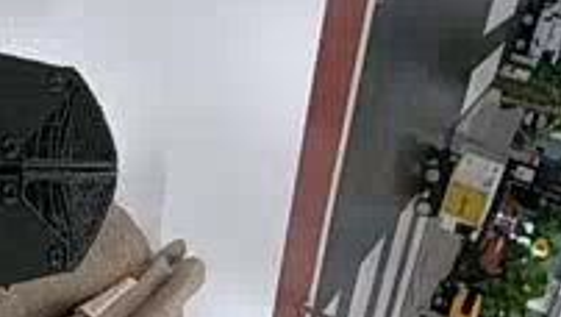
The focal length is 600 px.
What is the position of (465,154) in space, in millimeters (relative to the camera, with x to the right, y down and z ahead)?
(1896, -42, 6059)

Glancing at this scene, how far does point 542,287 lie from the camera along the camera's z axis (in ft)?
35.69

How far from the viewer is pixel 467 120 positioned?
708.4cm

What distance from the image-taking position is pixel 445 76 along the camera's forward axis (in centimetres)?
533.8

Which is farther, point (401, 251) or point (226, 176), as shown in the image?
point (401, 251)

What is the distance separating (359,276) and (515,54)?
560.9 centimetres

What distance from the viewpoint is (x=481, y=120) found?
7.72 metres

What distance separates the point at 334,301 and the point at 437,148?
2.42 metres

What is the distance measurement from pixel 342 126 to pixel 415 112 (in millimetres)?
1661

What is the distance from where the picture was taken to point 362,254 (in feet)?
15.40

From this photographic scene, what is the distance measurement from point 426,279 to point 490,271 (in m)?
3.05

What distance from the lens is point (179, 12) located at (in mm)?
331

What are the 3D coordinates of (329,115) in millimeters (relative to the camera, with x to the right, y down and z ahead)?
(252, -218, 3066)

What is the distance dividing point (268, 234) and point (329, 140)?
2675 mm

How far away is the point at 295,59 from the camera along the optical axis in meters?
0.47

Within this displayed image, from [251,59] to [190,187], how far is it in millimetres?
96

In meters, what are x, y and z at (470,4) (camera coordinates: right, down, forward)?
(1.697, -1.371, 5.274)

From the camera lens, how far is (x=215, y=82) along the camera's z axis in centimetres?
38.6

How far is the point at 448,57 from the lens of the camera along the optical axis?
205.97 inches
